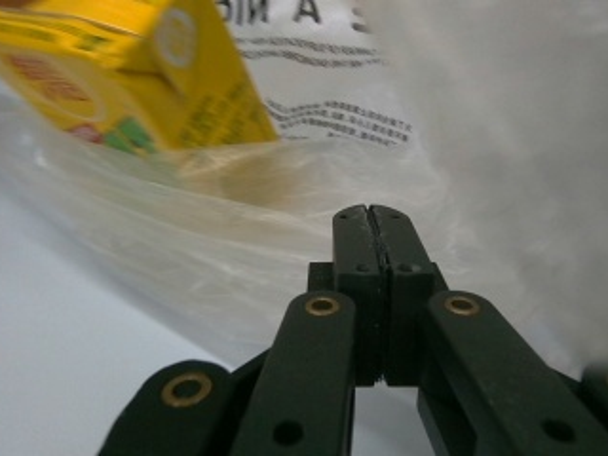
The distance separating the spot at pixel (x=445, y=354) and the carton at pixel (x=120, y=76) is roughly 9.9 cm.
In camera coordinates, the spot at pixel (x=384, y=194) has a depth of 18.5 cm.
Looking at the spot at pixel (x=396, y=253) and the carton at pixel (x=120, y=76), the one further back is the carton at pixel (x=120, y=76).
The segment joining the spot at pixel (x=154, y=63) and the spot at pixel (x=92, y=82) has a length of 1.8 cm.
